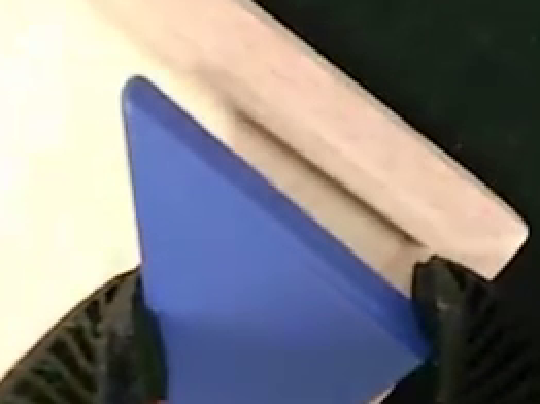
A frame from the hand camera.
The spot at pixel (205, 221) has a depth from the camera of 10.6 centimetres.
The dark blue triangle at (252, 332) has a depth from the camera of 11.2 centimetres.
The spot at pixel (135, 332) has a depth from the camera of 10.9 centimetres.
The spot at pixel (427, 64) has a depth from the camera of 11.8 centimetres.
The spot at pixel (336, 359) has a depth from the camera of 11.3 centimetres.
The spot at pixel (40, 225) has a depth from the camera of 12.5 centimetres.
